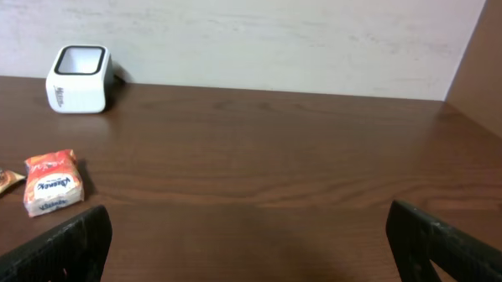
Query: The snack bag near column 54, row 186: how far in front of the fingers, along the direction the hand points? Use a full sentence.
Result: The forward offset of the snack bag near column 54, row 186 from the gripper's fingertips along the approach axis is 0.157 meters.
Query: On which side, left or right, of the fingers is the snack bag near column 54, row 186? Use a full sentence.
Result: With respect to the fingers, the snack bag near column 54, row 186 is located on the left.
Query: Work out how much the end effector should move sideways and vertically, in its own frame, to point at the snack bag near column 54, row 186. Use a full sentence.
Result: The sideways and vertical offset from the gripper's axis to the snack bag near column 54, row 186 is 0.197 meters left and 0.099 meters down.
